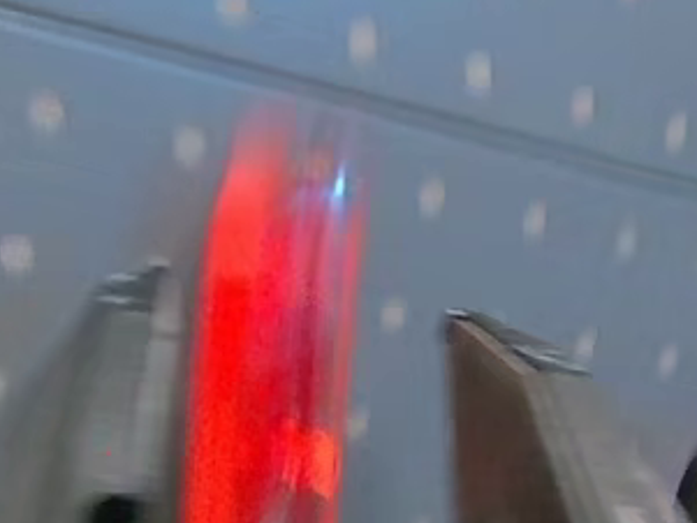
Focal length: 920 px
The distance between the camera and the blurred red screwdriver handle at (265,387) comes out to 168 millimeters.
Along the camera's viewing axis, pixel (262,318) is 167 millimeters out.
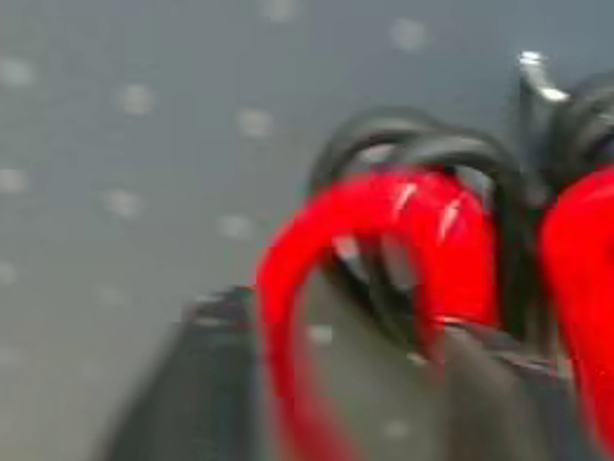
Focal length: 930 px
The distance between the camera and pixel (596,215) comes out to 123 millimeters.
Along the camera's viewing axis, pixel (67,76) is 185 millimeters out.
